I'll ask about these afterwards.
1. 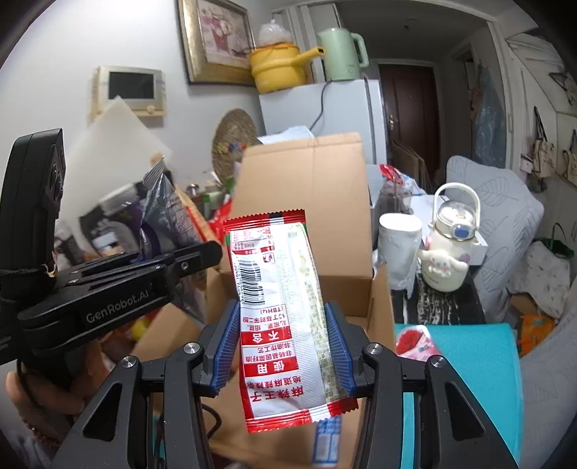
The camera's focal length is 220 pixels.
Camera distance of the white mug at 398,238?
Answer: 32.9cm
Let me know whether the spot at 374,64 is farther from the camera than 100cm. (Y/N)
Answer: Y
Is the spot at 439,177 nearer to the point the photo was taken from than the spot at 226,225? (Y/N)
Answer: N
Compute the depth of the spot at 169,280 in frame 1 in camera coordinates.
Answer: 9.0cm
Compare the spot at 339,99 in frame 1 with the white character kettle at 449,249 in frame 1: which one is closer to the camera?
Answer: The white character kettle at 449,249 in frame 1
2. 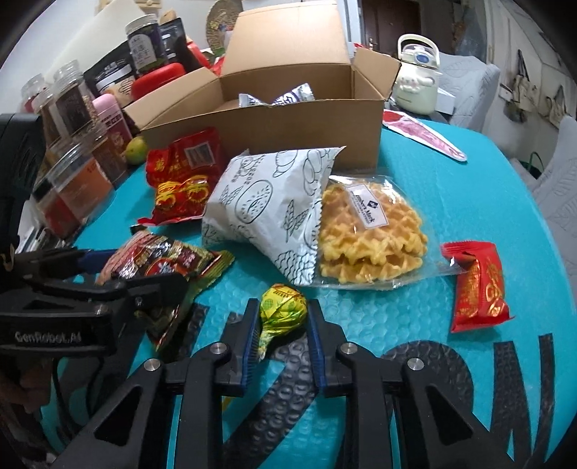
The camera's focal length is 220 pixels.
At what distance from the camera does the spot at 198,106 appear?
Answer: 27.5cm
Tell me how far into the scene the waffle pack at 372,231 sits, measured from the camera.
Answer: 12.7cm
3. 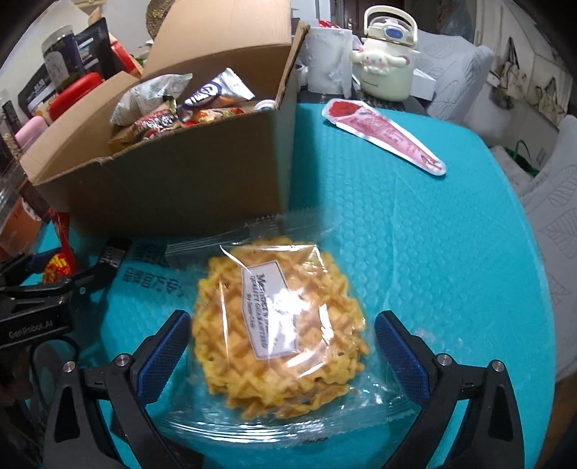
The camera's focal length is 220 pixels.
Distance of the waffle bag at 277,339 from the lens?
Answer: 8.2cm
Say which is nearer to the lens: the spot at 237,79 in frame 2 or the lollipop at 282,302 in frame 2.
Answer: The lollipop at 282,302 in frame 2
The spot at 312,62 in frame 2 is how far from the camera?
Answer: 28.8cm
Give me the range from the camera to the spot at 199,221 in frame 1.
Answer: 37.4cm
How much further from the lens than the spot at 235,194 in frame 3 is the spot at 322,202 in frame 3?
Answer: 4.6cm
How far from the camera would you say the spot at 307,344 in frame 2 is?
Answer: 11.3cm
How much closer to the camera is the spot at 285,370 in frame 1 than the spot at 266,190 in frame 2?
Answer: 2.9cm
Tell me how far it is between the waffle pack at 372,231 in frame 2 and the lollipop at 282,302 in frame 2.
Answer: 6.7cm
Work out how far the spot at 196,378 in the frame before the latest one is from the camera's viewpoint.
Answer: 5.7cm
